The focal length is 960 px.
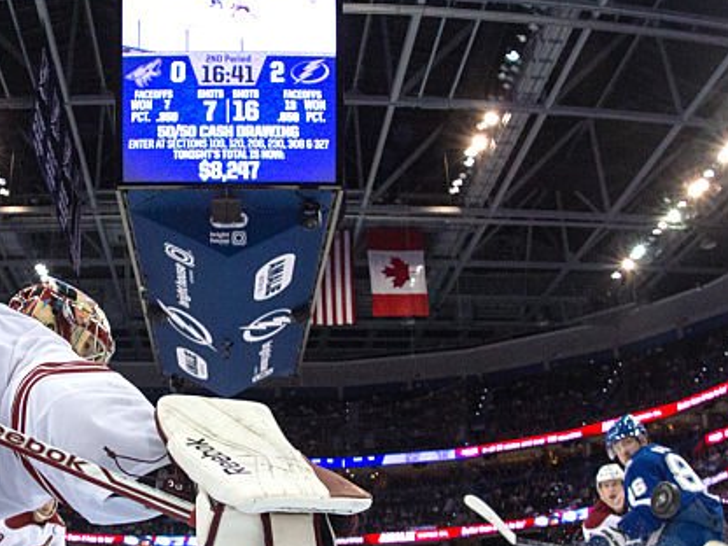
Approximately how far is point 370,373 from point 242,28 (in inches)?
810

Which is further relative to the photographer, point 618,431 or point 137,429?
point 618,431

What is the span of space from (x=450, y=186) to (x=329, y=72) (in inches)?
359

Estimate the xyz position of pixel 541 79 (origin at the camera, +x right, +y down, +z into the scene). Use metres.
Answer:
(2.14, -2.33, 12.81)

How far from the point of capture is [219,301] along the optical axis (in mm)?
7800

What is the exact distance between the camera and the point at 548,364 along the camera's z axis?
26401 millimetres

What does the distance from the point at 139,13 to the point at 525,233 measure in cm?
1356

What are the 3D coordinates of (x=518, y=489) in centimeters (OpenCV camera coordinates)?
(419, 597, 2640)

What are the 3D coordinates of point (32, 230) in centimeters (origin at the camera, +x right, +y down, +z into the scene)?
(-570, -73, 1617)

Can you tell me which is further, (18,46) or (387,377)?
(387,377)

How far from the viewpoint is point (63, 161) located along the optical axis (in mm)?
11904

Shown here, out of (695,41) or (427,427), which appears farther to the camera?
(427,427)

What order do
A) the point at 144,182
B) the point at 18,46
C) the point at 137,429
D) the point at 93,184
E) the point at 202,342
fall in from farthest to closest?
the point at 93,184 → the point at 18,46 → the point at 202,342 → the point at 144,182 → the point at 137,429

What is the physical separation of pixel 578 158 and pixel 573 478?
37.4 feet

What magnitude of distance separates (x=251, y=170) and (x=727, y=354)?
63.3ft

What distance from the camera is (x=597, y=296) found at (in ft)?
72.8

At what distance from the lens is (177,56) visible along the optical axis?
6895mm

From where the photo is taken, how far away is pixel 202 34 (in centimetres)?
697

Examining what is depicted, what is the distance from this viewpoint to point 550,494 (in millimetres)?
25496

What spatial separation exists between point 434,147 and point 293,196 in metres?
8.87

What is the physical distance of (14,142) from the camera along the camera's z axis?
1429 centimetres

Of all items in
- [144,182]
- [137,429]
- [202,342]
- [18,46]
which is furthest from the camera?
[18,46]

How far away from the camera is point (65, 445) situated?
1420mm
